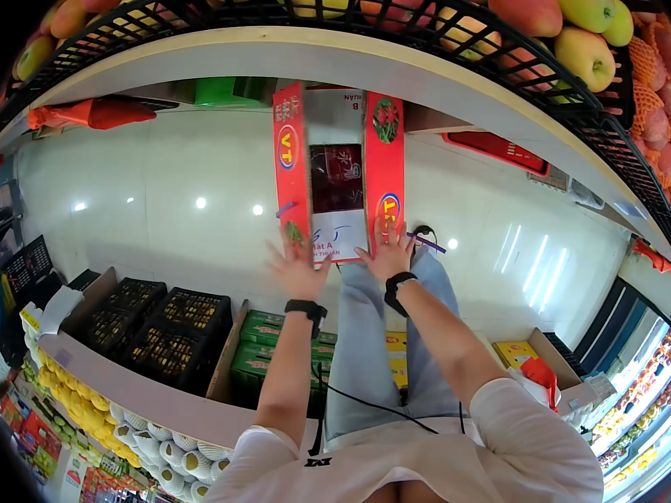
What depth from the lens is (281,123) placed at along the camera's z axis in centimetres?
53.4

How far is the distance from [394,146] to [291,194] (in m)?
0.271

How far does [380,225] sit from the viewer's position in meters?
0.590

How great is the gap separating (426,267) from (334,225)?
0.465 metres

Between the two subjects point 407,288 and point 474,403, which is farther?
point 407,288

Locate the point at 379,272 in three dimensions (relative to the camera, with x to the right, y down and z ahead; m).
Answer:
(0.090, 0.044, 0.526)

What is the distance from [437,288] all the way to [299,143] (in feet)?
2.210

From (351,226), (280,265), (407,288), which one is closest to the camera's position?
(407,288)

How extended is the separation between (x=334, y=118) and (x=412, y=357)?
659 mm

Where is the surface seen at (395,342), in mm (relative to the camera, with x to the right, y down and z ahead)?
(292, 447, 1185)

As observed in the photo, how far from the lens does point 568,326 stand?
132.6 cm

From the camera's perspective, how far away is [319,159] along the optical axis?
667 millimetres

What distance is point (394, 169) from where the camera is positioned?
0.601m

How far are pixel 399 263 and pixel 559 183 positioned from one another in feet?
2.887

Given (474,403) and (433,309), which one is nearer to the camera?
(474,403)

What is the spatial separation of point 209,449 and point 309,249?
0.623 m

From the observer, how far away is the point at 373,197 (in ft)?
1.856

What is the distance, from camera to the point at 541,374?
802mm

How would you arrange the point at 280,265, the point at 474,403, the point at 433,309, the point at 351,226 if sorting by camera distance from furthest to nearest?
1. the point at 351,226
2. the point at 280,265
3. the point at 433,309
4. the point at 474,403

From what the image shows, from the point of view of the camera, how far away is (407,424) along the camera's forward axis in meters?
0.405

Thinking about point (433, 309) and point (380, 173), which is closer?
point (433, 309)

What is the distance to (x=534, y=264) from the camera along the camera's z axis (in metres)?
2.425

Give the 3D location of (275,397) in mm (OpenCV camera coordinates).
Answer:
(-96, 221, 342)
